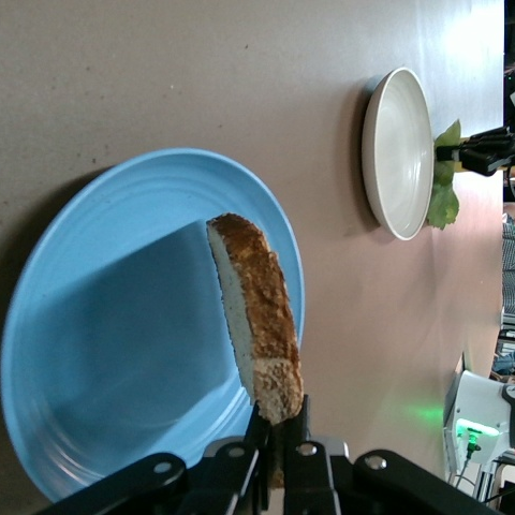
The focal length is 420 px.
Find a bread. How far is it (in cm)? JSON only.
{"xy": [259, 315], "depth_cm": 13.3}
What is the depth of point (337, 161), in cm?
40.6
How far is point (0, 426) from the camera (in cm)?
17.5
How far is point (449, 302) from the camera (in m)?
0.82
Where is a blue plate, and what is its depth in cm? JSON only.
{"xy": [118, 369], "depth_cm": 21.0}
